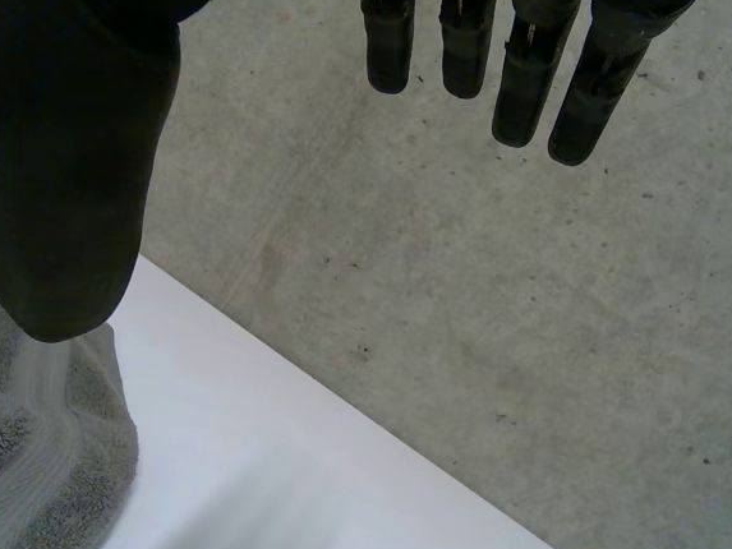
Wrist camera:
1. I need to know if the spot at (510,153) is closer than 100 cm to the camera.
yes
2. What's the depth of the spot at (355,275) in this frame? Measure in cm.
69.7 cm
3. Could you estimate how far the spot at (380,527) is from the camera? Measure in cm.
48.6 cm
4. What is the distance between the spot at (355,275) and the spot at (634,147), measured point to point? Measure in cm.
38.7 cm
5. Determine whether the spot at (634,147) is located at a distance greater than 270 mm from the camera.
yes
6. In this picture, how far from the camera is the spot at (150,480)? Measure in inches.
15.3 in
